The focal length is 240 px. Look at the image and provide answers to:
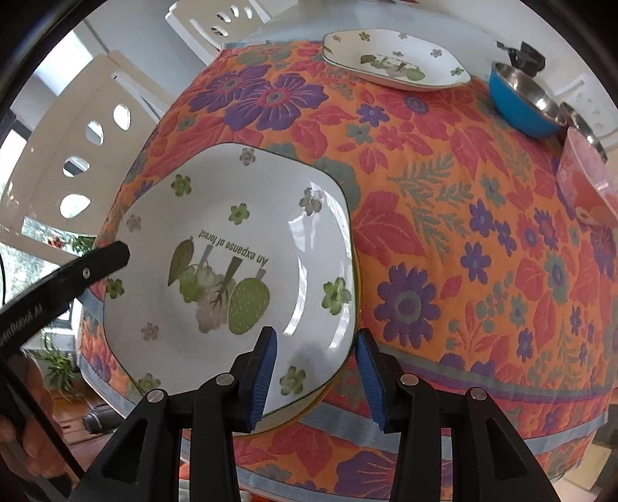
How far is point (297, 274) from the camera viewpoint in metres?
0.149

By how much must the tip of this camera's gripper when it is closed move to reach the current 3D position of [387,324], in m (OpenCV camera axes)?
(0.050, -0.002, 0.022)

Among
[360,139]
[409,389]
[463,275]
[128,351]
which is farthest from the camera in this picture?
[360,139]

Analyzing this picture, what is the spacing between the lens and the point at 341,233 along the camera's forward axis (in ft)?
0.413

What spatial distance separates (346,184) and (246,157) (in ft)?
0.258

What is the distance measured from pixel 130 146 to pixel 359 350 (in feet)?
1.494

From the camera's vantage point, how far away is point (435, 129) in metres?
0.182

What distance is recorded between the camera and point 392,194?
0.561 ft

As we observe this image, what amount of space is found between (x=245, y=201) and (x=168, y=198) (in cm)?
6.5

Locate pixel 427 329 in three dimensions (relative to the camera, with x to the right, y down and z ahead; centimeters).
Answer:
(8.0, 3.8, 14.7)

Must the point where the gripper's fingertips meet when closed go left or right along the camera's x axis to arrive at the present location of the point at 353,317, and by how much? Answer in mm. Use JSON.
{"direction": "right", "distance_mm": 19}

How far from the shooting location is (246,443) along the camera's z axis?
14.4 centimetres

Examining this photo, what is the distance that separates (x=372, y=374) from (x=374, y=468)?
116mm

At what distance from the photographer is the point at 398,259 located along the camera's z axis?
0.524ft

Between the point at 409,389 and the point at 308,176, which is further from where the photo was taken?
the point at 308,176

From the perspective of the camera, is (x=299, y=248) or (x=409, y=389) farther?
(x=299, y=248)

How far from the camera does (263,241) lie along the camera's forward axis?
0.518 feet

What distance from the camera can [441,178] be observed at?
6.68 inches

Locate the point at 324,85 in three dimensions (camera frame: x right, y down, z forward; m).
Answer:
(0.016, -0.215, 0.209)

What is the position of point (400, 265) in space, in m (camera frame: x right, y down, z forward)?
(0.063, -0.005, 0.159)

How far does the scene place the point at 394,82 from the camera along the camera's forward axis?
17.3cm

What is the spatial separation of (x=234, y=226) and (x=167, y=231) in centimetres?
5.8

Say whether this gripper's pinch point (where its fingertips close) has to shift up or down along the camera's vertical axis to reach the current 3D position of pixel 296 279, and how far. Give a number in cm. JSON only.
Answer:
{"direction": "up", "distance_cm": 3.3}

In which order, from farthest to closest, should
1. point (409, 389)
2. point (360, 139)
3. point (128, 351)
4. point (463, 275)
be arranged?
point (360, 139), point (463, 275), point (128, 351), point (409, 389)

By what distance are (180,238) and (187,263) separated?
2.1 centimetres

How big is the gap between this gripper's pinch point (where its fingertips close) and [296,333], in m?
0.011

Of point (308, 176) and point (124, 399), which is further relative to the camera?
point (124, 399)
